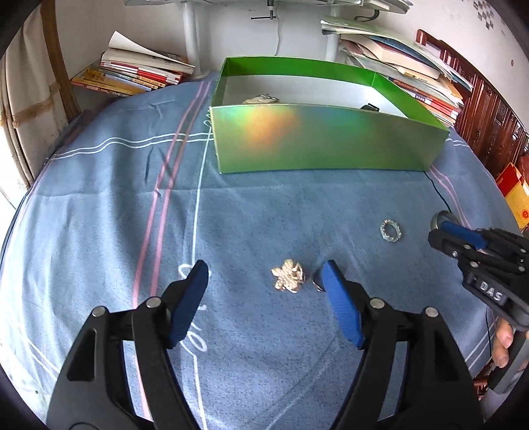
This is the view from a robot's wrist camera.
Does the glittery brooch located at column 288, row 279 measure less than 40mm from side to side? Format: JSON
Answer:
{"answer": true}
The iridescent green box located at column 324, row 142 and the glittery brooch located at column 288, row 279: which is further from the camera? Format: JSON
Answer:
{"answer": "iridescent green box"}
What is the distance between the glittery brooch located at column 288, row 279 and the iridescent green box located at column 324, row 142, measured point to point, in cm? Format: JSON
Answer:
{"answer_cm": 12.2}
